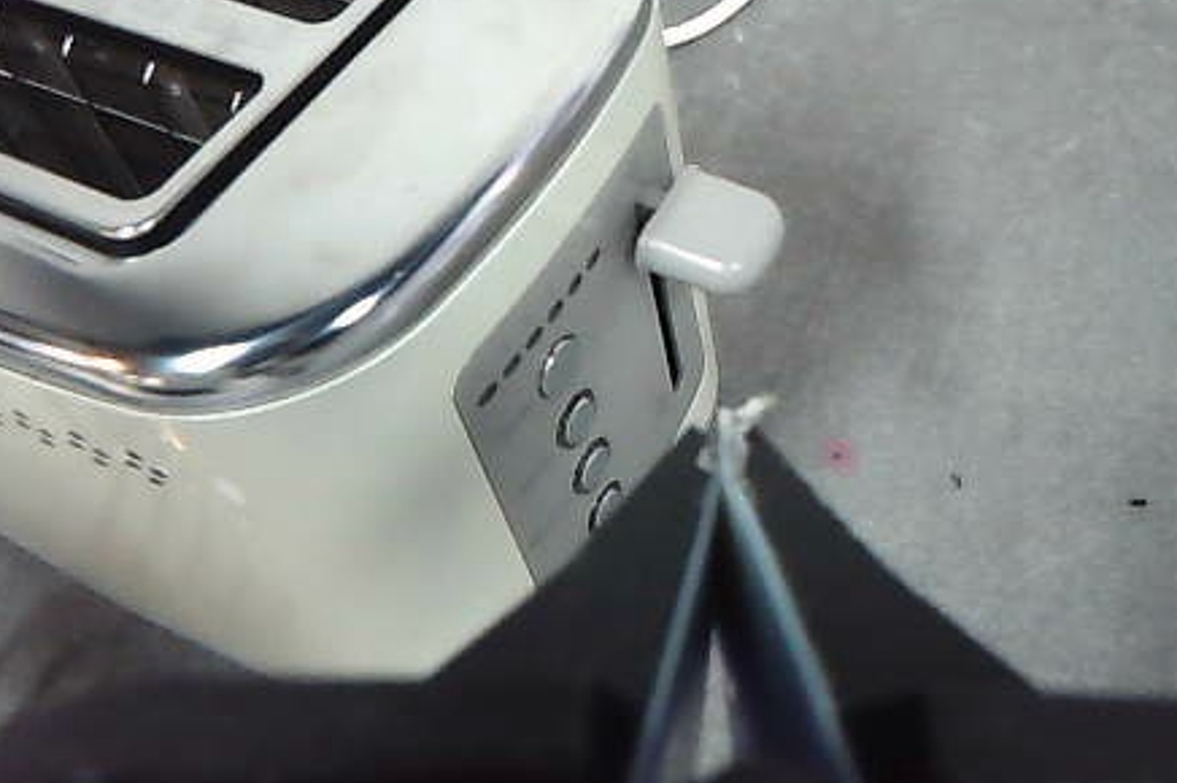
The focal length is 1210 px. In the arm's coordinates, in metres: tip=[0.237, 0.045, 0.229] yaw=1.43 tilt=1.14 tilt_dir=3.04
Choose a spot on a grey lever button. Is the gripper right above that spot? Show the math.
Grey lever button: at (708, 233)
Going straight down, the gripper lands: below the picture
Error right in the picture: about -0.013 m
Error up in the picture: about 0.114 m
Picture right, in the arm's axes = (cos(yaw), sin(yaw)) = (cos(1.43), sin(1.43)) = (0.140, 0.990)
Picture up, in the arm's axes = (-sin(yaw), cos(yaw)) = (-0.990, 0.140)
Move = error right * picture right + error up * picture up = -0.013 * (0.140, 0.990) + 0.114 * (-0.990, 0.140) = (-0.115, 0.003) m
Target = tip + move = (0.237, 0.045) + (-0.115, 0.003) = (0.122, 0.048) m
Length of the move = sqrt((-0.115)^2 + 0.003^2) = 0.115 m
Lined up (within 0.02 m)? 0.115 >= 0.02, so no
